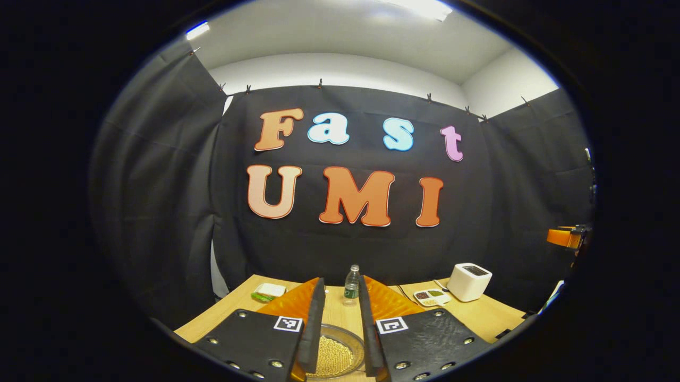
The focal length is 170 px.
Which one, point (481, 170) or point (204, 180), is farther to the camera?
point (481, 170)

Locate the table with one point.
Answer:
(494,313)

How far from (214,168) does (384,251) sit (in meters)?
1.14

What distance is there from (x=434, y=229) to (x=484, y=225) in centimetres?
48.6

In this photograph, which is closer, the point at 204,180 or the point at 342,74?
the point at 204,180

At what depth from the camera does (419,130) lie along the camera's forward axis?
88.1cm

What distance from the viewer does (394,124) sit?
2.916 feet

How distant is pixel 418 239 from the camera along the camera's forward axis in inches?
33.76

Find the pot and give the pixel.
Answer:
[336,356]

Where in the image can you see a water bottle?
(350, 285)

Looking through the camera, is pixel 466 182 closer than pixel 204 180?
No

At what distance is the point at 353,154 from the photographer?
35.07 inches

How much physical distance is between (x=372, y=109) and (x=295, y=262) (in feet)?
3.65

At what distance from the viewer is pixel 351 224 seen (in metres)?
0.88

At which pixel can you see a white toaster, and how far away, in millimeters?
(469,281), 467 millimeters

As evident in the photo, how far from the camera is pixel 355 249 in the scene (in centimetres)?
87.1

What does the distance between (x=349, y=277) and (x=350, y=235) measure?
0.984 ft

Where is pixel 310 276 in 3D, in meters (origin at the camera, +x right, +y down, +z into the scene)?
(-0.170, 0.540, 0.866)

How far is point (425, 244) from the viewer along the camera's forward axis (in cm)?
85.6

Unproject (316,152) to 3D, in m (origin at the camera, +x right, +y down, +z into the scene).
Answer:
(-0.125, -0.261, 0.890)

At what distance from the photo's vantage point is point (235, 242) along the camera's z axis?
0.86 metres
